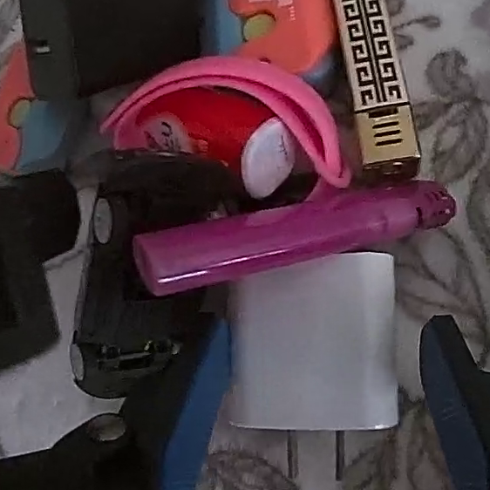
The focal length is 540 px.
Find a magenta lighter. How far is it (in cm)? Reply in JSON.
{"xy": [220, 249], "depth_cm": 11.2}
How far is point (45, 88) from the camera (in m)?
0.145
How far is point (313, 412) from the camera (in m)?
0.117
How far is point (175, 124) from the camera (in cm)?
14.2
